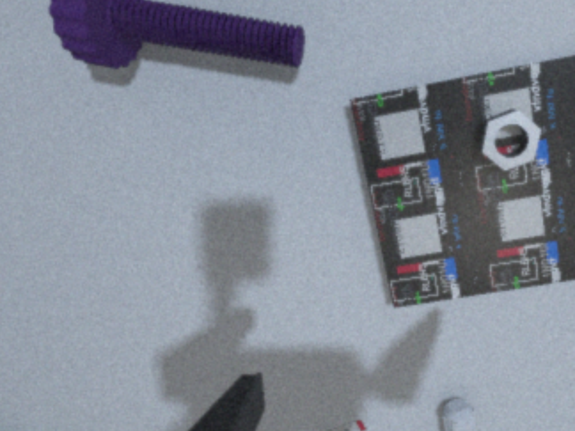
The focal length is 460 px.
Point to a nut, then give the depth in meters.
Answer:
(524, 146), 0.206 meters

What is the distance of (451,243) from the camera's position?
9.38 inches

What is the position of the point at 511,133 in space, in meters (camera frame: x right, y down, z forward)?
(0.115, -0.042, 0.214)

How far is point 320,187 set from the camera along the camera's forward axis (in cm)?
26.3

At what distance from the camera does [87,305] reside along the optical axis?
1.066ft

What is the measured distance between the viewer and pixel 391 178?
23.7cm

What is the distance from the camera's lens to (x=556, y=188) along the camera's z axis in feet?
0.70

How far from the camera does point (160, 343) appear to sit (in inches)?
12.62

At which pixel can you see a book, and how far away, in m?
(556, 206), 0.217 m

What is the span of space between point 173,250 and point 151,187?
1.58 inches

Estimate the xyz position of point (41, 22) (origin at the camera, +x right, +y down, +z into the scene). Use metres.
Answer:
(-0.123, -0.102, 0.276)

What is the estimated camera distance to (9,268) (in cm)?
33.0

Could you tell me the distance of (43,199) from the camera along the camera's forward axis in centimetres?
30.9

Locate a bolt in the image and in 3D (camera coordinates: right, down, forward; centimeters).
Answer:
[116,18], at (-7.4, -9.1, 23.2)
